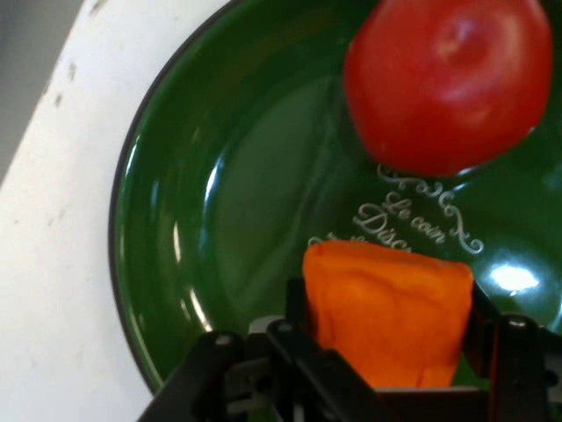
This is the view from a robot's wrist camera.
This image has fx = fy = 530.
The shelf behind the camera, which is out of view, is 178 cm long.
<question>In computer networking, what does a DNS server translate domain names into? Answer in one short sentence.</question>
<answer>A DNS server translates domain names into IP addresses.</answer>
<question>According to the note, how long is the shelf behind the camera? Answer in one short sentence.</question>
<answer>The shelf is 178 cm long.</answer>
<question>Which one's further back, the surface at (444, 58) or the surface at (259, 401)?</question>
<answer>surface at (444, 58)</answer>
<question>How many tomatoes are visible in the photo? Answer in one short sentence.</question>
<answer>There is one tomato visible.</answer>
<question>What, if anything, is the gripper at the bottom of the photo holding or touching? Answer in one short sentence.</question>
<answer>The gripper is holding an orange block-like object.</answer>
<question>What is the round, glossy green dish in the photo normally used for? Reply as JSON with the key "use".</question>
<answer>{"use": "serving or holding food"}</answer>
